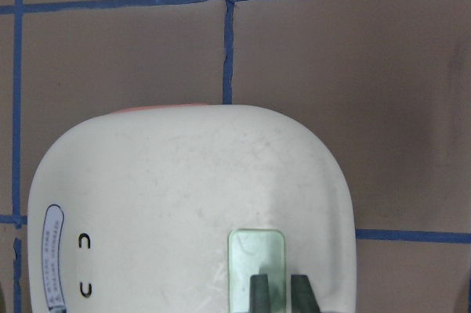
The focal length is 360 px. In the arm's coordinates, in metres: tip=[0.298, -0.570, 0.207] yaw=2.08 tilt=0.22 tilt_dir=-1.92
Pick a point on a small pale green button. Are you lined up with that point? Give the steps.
Small pale green button: at (256, 251)
Going straight down, the gripper lands at: (279, 296)
Offset right in the image ≈ -0.012 m
Offset up in the image ≈ 0.017 m
Image right, in the arm's axes = (cos(yaw), sin(yaw)) = (cos(2.08), sin(2.08)) = (-0.487, 0.873)
Image up, in the arm's axes = (-sin(yaw), cos(yaw)) = (-0.873, -0.487)
Move = offset right * image right + offset up * image up = -0.012 * (-0.487, 0.873) + 0.017 * (-0.873, -0.487) = (-0.009, -0.019) m
Goal = tip + move = (0.298, -0.570) + (-0.009, -0.019) = (0.289, -0.589) m
Distance to move = sqrt((-0.009)^2 + (-0.019)^2) = 0.021 m
Lined up (within 0.02 m)? 0.021 >= 0.02, so no
